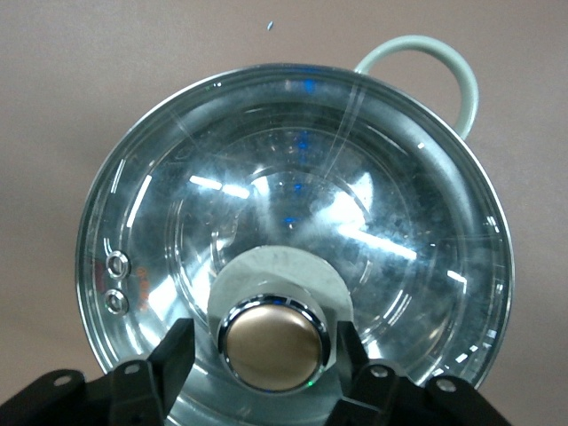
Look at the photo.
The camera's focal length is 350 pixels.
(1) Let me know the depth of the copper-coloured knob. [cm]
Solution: 13.4 cm
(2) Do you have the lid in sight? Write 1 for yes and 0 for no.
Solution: 1
